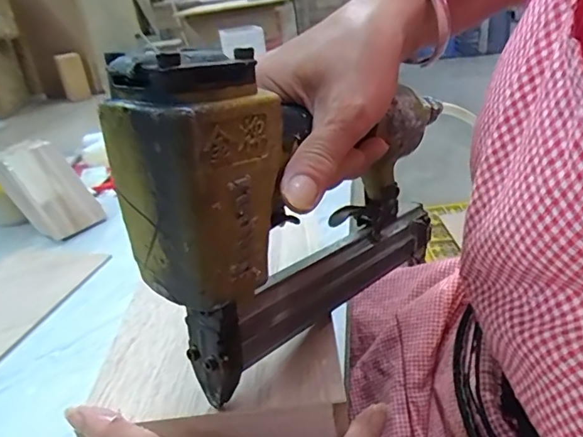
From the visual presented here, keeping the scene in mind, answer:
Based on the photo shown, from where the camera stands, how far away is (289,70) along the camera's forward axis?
246mm

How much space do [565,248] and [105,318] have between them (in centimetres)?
42.6

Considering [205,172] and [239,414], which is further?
[239,414]

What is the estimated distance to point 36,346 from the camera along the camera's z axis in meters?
0.46

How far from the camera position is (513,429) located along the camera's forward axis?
11.90 inches

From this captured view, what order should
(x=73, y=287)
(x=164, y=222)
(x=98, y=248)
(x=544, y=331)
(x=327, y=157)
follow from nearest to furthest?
(x=544, y=331) → (x=164, y=222) → (x=327, y=157) → (x=73, y=287) → (x=98, y=248)

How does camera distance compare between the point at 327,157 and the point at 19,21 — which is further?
the point at 19,21

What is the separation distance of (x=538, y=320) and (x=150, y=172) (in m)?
0.15

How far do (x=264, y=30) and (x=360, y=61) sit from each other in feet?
4.38

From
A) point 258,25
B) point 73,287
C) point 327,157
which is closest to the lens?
point 327,157

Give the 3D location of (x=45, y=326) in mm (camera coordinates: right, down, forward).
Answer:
(-233, 102, 480)

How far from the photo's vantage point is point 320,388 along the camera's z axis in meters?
0.26

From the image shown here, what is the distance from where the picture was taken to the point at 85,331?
46.6cm

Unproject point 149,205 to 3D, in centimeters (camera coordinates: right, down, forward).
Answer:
(-5.6, -0.5, 19.8)

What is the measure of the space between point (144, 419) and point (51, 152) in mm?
537

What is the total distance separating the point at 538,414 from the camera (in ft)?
0.60

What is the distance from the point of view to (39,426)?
1.204 feet

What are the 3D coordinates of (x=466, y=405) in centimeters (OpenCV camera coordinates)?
(12.5, 13.3, 35.5)

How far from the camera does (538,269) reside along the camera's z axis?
17.1cm

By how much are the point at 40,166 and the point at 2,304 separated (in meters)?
0.23

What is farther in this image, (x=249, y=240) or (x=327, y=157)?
(x=327, y=157)

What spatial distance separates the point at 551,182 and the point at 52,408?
37.9 centimetres

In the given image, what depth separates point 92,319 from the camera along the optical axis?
0.48 meters
